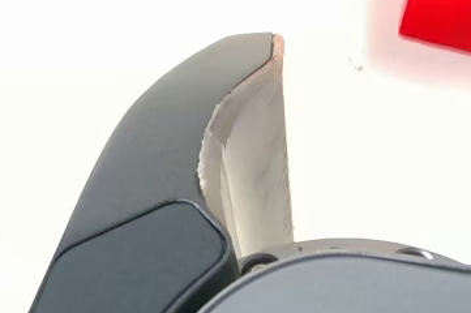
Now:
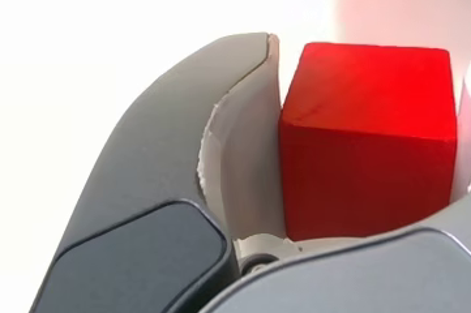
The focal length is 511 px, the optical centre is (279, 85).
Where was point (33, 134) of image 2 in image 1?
[105, 128]
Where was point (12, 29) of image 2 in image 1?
[94, 22]
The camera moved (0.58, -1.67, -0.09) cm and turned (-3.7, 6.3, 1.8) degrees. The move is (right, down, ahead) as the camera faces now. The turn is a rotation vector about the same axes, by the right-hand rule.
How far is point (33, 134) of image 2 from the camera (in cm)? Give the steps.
Match in image 1: (105, 128)
Lens distortion: small
Corrected for the turn = (105, 128) rotated by (3.7, -6.3, -1.8) degrees = (41, 103)
Shift in y = 103 - 134 = -31 px
Pixels from centre = 103 - 85 = 18 px
Depth = (focal length · move down - pixels from centre · move ahead) / shift = (511 · (-1.67) - 18 · (-0.09)) / (-31) = (-853.37 - (-1.62)) / (-31) = -851.75 / (-31) = 27.5 cm
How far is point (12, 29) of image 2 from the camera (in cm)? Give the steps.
Match in image 1: (94, 22)
Lens distortion: small
Corrected for the turn = (94, 22) rotated by (3.7, -6.3, -1.8) degrees = (23, -9)
Shift in y = -9 - 29 = -38 px
Pixels from centre = -9 - 85 = -94 px
Depth = (focal length · move down - pixels from centre · move ahead) / shift = (511 · (-1.67) - (-94) · (-0.09)) / (-38) = (-853.37 - 8.46) / (-38) = -861.83 / (-38) = 22.7 cm
